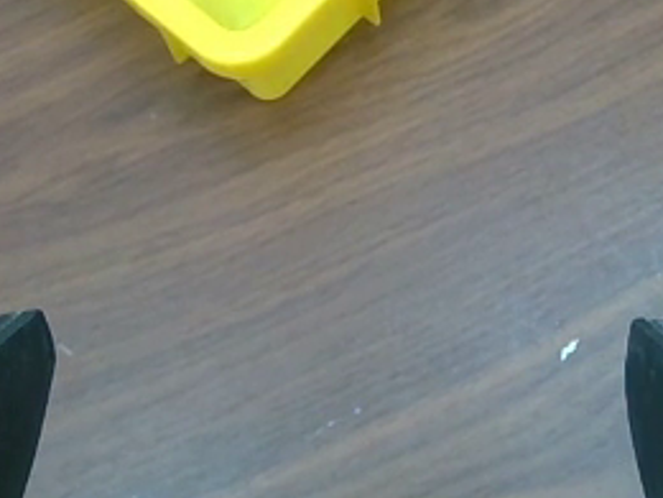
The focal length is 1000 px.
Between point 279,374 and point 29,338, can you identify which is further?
point 279,374

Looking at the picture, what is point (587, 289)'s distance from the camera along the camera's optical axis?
1.106 feet

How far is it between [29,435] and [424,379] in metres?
0.205

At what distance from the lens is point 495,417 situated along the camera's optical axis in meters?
0.329

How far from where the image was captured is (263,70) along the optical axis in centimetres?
32.1

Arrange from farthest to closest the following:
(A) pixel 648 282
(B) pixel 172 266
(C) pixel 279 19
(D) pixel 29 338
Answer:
(B) pixel 172 266
(A) pixel 648 282
(C) pixel 279 19
(D) pixel 29 338

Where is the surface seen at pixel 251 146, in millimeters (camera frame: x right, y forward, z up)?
(-29, 368, 38)

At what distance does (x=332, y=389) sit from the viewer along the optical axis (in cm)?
33.8

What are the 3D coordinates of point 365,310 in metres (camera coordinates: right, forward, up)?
(0.012, 0.345, -0.021)

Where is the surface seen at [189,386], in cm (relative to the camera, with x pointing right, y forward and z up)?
(-4.8, 34.4, -4.6)

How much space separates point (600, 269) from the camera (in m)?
0.339

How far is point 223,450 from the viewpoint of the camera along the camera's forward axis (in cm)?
33.6

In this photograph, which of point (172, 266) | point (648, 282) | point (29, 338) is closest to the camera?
point (29, 338)

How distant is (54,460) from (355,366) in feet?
0.345

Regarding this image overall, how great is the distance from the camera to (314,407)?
337mm

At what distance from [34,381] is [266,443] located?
0.195 m

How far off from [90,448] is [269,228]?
95mm

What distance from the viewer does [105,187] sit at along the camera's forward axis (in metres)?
0.371

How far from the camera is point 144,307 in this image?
355 mm

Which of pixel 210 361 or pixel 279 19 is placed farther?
pixel 210 361

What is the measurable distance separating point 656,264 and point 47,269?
215 millimetres

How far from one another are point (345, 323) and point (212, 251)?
55 mm
